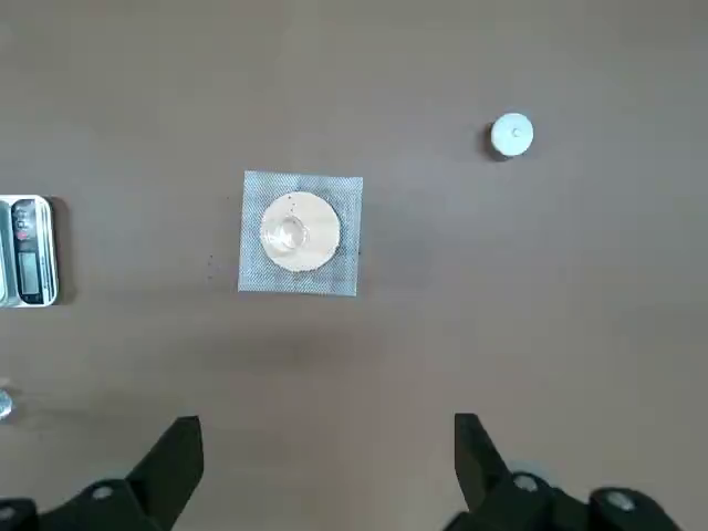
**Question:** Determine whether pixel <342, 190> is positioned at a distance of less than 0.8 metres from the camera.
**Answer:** Yes.

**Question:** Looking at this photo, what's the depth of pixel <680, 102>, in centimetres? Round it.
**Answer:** 55 centimetres.

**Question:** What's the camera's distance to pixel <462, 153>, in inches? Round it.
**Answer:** 22 inches.

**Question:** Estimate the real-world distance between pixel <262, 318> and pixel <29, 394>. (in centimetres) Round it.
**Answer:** 35 centimetres.

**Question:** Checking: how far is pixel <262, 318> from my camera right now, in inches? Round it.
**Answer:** 23 inches.

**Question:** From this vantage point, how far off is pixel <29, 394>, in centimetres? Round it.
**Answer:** 60 centimetres.

